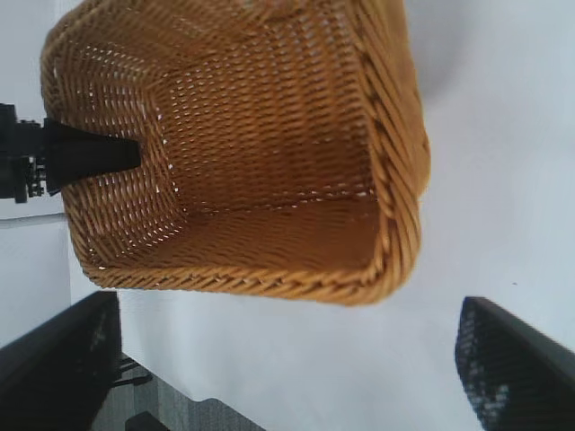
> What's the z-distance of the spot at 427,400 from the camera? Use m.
0.327 m
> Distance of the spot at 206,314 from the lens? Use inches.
19.5 in
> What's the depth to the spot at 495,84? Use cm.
28.4 cm
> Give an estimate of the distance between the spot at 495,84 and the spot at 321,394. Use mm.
277 mm
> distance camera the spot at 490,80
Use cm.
28.6 cm
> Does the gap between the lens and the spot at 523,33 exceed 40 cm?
No
